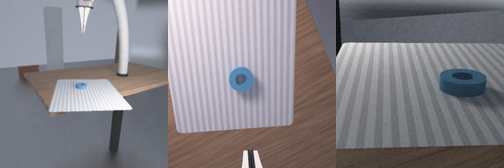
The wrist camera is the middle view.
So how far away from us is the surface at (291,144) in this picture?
50.6 centimeters.
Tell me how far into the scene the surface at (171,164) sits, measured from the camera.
47.5 centimeters.
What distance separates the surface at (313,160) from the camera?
53.0 centimeters.
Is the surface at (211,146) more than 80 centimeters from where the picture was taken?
No.
